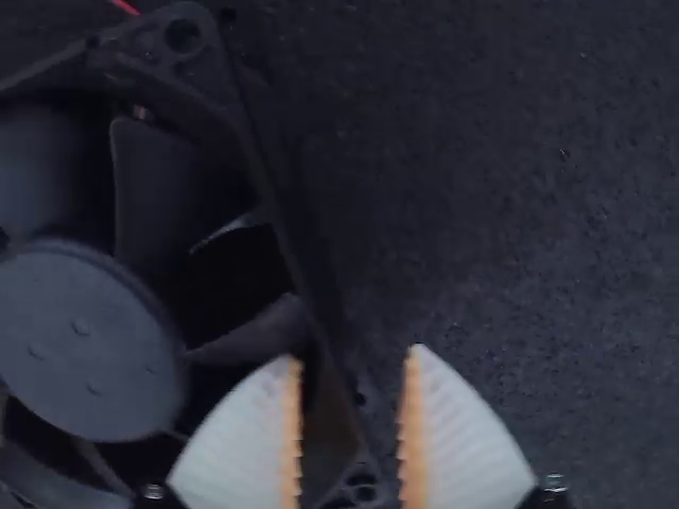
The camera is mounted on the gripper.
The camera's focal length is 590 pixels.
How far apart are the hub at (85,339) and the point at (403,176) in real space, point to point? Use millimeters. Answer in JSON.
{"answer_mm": 66}
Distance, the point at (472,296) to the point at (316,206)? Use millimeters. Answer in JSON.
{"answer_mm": 38}
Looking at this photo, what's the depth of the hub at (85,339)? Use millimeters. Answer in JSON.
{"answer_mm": 92}
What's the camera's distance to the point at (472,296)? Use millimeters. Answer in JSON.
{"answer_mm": 120}
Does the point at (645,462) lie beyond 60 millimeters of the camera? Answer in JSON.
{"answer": true}
